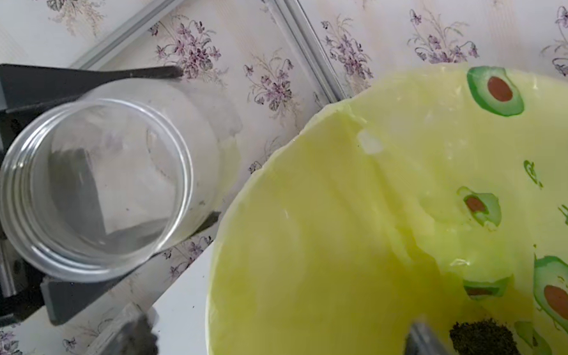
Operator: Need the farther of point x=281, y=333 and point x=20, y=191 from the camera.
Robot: Point x=281, y=333.
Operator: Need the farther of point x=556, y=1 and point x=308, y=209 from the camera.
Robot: Point x=556, y=1.
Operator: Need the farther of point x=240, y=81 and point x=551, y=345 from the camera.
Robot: Point x=240, y=81.
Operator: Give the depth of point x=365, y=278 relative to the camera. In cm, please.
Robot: 41.0 cm.
